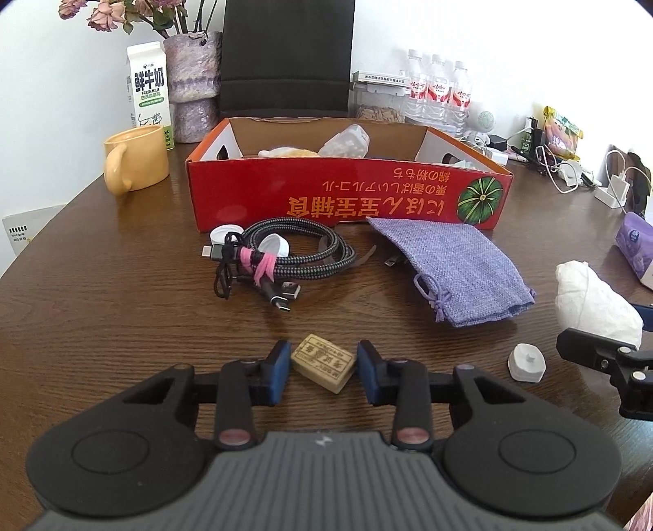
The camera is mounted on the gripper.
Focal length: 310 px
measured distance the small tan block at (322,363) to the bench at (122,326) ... 5.5 in
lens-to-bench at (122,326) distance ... 6.9 in
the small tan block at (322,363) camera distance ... 6.1 in
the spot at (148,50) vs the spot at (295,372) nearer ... the spot at (295,372)
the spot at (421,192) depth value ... 10.7 in
